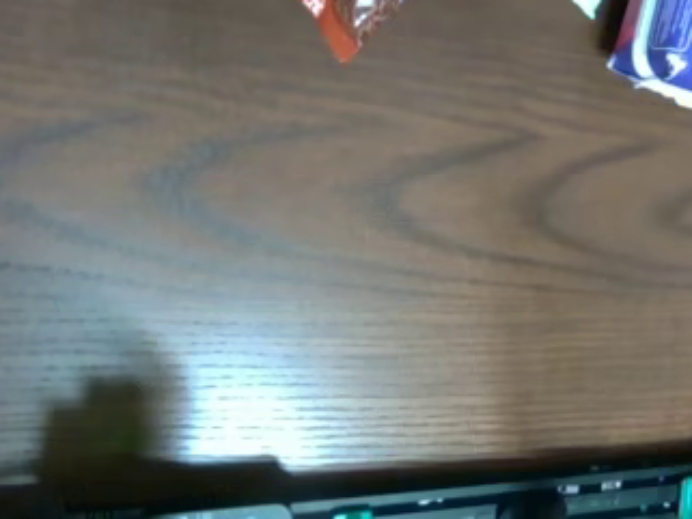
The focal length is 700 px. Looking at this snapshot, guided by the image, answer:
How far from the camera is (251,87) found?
1.213 ft

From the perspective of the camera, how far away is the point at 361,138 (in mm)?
385

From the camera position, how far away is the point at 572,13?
0.399 metres

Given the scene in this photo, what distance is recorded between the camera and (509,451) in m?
0.430

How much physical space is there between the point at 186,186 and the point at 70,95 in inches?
2.69

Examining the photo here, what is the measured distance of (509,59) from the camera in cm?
39.5

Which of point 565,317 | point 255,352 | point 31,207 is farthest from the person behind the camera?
point 565,317

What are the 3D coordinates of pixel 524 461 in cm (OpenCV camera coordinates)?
(11.4, 12.9, 43.3)

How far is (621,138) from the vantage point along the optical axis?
0.416 m

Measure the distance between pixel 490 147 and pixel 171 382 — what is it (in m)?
0.220

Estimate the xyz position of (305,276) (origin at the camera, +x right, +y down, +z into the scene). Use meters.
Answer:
(-0.022, 0.010, 0.389)

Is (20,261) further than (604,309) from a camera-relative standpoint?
No

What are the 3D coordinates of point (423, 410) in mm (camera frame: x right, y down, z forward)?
(47, 90, 414)

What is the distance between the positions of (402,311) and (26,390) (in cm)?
20.2

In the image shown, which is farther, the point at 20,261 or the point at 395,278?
the point at 395,278

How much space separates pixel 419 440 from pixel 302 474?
72mm

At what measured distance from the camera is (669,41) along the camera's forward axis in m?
0.362

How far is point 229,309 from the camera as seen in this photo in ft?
1.257

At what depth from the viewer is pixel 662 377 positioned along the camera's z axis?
44.6 cm

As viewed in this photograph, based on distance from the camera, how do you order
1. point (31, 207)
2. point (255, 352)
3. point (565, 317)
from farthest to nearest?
1. point (565, 317)
2. point (255, 352)
3. point (31, 207)

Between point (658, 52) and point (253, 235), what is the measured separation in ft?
0.783

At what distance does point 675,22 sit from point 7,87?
13.29 inches

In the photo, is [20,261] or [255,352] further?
[255,352]
